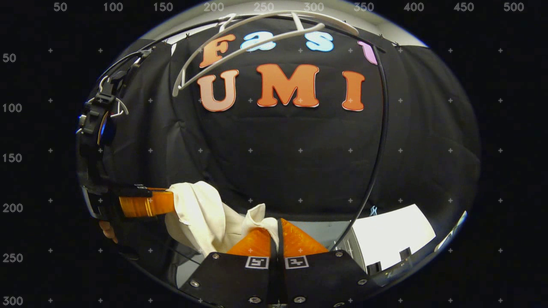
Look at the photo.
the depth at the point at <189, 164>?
90.8 centimeters
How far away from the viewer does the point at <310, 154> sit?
85.4 centimeters
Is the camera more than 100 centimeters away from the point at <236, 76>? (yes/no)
no
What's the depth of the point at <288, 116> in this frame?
78.6 centimeters
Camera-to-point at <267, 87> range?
73.8 centimeters
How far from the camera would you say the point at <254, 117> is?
80.7 centimeters
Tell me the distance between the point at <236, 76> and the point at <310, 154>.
75.9 centimeters
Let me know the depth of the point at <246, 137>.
85.7 centimeters
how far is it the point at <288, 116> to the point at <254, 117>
21.1 centimeters
